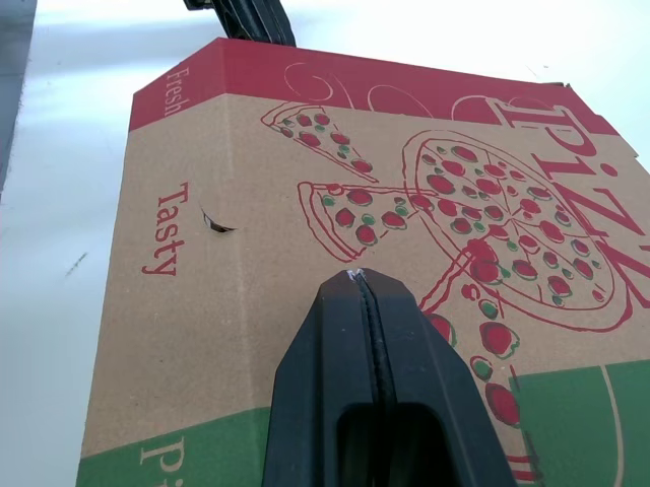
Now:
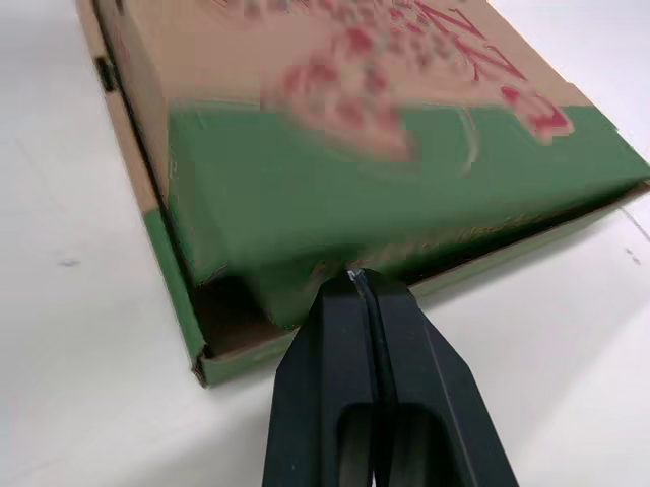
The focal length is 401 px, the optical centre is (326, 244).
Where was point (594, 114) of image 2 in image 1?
out of view
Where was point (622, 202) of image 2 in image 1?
out of view
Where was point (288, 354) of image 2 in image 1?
on the gripper
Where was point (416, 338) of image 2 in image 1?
on the gripper
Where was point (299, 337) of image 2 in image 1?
on the gripper
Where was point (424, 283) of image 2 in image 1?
out of view
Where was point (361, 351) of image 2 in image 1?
on the gripper
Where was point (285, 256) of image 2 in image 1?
out of view
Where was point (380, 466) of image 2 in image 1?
on the gripper
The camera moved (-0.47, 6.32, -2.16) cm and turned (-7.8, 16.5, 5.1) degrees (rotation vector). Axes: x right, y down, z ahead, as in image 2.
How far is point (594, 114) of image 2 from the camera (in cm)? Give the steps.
Same point in image 1: out of view, so can't triangulate
Depth ≈ 18.3 cm
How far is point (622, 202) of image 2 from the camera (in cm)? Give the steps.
Same point in image 1: out of view, so can't triangulate
Depth ≈ 18.1 cm
